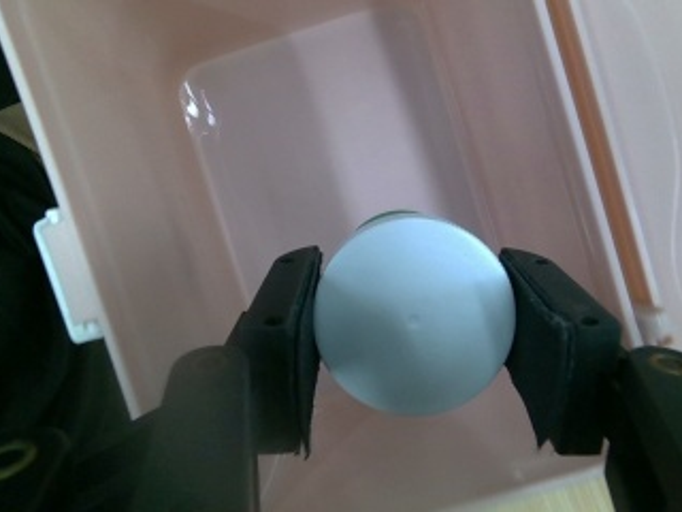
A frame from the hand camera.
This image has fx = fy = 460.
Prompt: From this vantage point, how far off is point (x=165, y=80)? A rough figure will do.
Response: around 255 millimetres

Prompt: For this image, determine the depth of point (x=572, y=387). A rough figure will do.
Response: around 72 millimetres

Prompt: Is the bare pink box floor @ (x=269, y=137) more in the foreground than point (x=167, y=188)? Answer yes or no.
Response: no

